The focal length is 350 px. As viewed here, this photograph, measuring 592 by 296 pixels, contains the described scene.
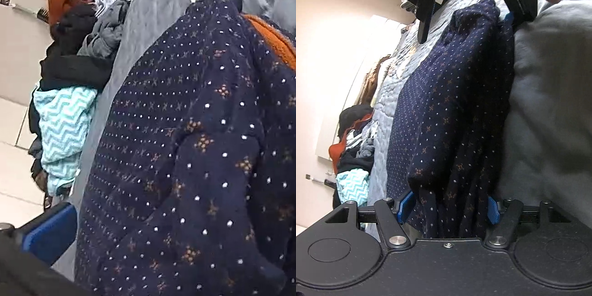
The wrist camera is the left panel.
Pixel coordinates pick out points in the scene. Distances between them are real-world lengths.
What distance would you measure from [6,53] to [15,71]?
148 mm

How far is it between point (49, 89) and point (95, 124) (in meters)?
0.113

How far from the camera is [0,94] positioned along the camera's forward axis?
2.377m

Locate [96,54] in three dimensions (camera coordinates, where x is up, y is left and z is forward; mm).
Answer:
(174, 100, 656)

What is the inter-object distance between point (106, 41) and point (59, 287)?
2.058 ft

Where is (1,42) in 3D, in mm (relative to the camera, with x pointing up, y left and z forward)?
(645, 948, 2057)

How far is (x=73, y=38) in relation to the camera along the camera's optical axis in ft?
2.346

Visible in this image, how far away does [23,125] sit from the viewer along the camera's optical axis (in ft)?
7.687

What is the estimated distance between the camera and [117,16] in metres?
0.678

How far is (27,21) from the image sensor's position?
194.4 centimetres

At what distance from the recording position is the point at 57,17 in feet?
3.313

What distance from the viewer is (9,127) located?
2.275 m

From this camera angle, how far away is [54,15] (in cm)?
101.9

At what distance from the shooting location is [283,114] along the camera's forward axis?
0.338 feet

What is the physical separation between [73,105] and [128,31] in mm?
164

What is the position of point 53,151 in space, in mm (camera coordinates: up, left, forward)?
(-7, 174, 639)
